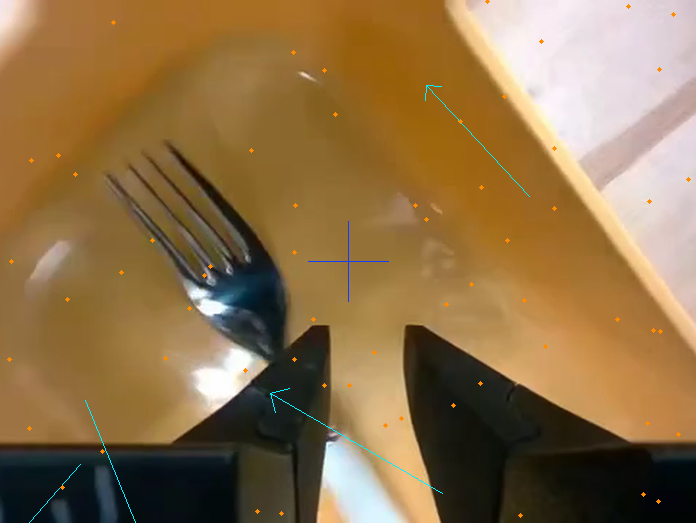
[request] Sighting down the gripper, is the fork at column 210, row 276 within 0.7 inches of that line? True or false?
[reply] False
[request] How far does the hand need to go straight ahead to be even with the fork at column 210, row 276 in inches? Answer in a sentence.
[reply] In the gripper's forward direction, the gap from the tips to the fork at column 210, row 276 measures 0.8 inches.
